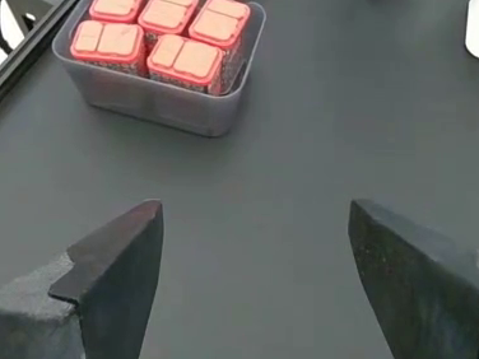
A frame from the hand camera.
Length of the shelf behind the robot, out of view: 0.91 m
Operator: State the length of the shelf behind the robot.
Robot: The shelf behind the robot is 0.91 m long.
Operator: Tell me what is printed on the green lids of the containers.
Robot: The lids aren't green; they are a pinkish red, and no printing can be made out on them.
Operator: Left or right: which way must the jaws travel to line up with the grey tray near (167, 110)?
Robot: Left.
Operator: Teleop check — nudging the hand 200 millimetres forward, would it still be short of the grey tray near (167, 110)? Return a boolean.
Robot: True
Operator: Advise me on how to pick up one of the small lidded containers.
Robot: Grip it gently by its sides, keeping it upright.
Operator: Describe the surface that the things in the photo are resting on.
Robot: They are on a plain, smooth, dark grey surface.
